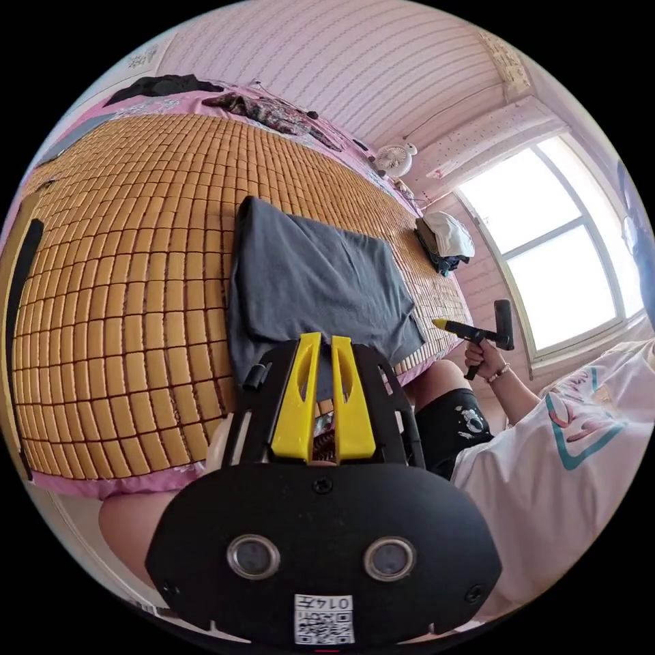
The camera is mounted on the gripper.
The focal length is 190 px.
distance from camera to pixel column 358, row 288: 38 cm
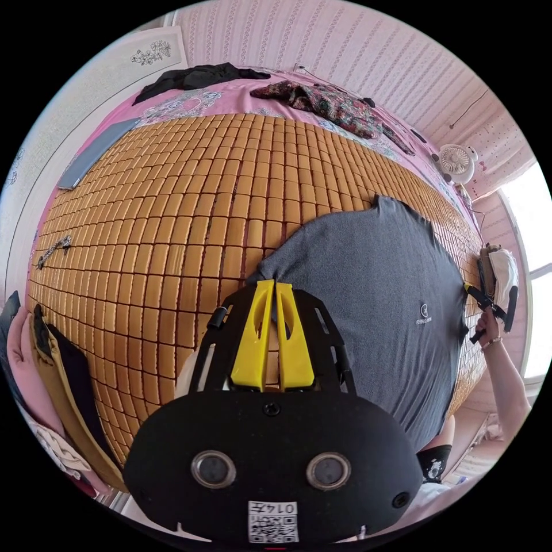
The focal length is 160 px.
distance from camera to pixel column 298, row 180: 23 cm
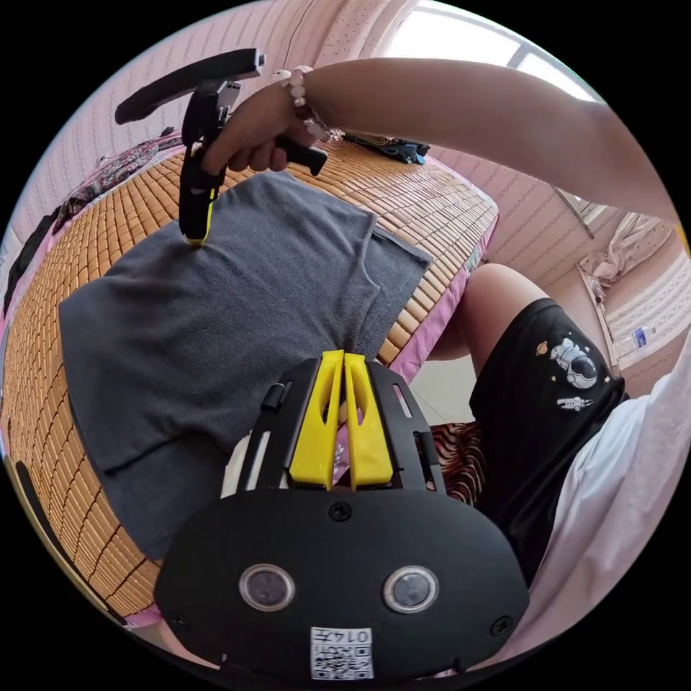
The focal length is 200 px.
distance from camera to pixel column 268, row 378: 16 cm
